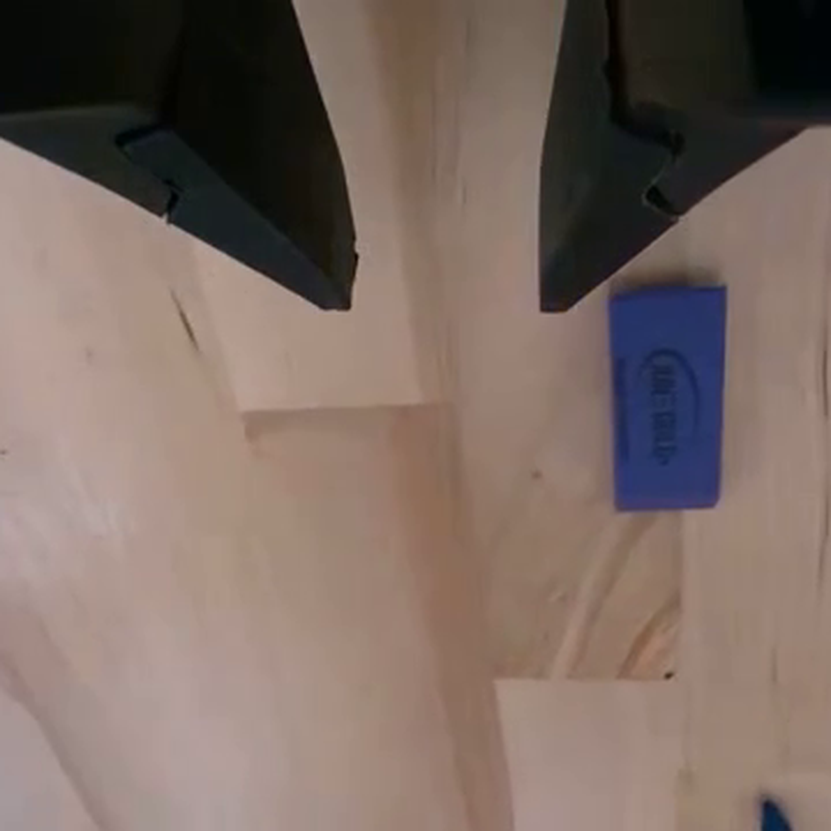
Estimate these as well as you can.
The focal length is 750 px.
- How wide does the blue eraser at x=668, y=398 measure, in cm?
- 2.0 cm
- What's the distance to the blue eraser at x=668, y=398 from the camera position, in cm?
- 14.0 cm
